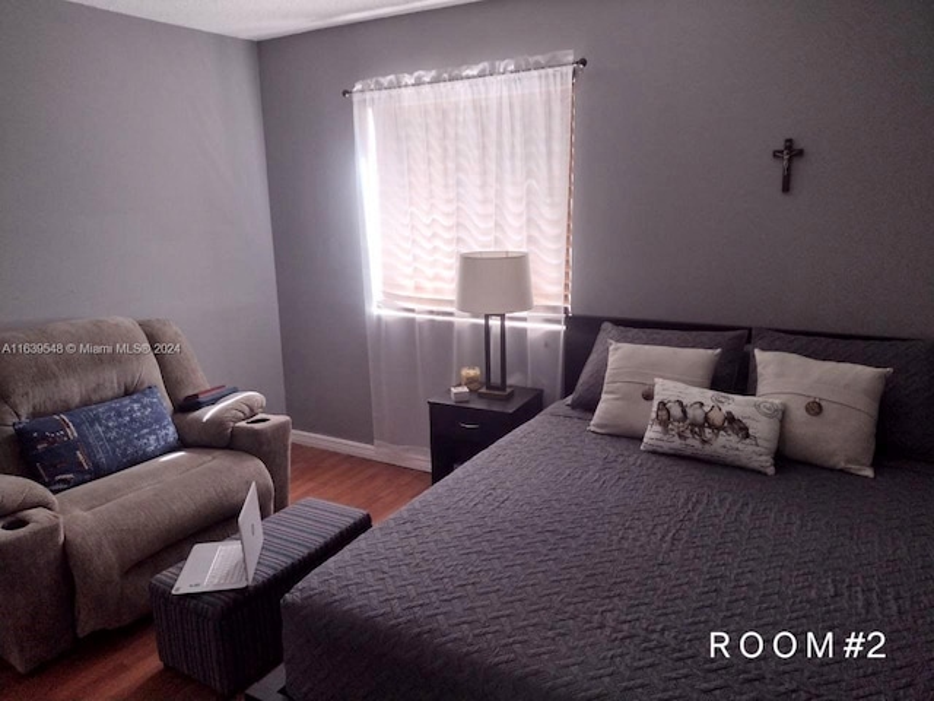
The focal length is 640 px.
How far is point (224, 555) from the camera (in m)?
2.047
